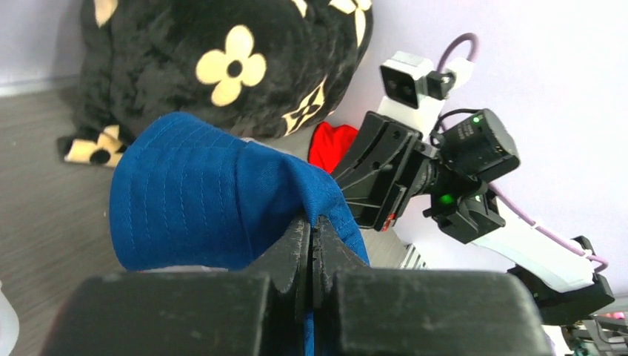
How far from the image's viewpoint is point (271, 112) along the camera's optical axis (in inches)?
23.04

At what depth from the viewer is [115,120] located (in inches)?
19.12

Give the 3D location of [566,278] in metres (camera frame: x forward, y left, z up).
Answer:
(0.437, -0.349, -0.136)

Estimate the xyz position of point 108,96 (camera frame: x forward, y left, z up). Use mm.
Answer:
(463, 300, 123)

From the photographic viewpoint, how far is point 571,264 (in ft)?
1.404

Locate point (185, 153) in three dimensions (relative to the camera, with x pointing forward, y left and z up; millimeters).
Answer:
(138, 55, 11)

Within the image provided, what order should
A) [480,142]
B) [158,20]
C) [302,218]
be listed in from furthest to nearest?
[158,20] > [480,142] > [302,218]

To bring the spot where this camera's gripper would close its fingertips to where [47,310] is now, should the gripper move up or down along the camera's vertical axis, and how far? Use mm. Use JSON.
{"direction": "down", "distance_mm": 142}

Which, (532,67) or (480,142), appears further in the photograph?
(532,67)

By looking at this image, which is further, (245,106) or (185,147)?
(245,106)

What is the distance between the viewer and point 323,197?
0.133 meters

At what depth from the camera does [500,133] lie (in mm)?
312

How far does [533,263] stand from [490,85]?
0.463 meters

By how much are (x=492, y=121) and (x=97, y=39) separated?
0.491 metres

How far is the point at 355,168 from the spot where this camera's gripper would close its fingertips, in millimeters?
149

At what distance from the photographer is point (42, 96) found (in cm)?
47.9

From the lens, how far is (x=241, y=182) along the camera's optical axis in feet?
0.428

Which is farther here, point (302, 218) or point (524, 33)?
point (524, 33)

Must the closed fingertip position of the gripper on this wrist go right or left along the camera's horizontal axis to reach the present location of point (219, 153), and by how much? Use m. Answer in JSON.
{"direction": "left", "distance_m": 0.038}

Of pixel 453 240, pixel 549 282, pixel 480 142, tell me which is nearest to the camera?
pixel 480 142

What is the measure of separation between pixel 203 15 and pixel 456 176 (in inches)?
14.39

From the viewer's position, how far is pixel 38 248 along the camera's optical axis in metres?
0.407

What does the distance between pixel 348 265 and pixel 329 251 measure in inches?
0.43

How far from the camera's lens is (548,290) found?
0.474 meters

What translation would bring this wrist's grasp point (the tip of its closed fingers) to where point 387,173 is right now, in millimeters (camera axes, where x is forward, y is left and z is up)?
(146, -70, 24)

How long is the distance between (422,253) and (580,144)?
1.652 ft
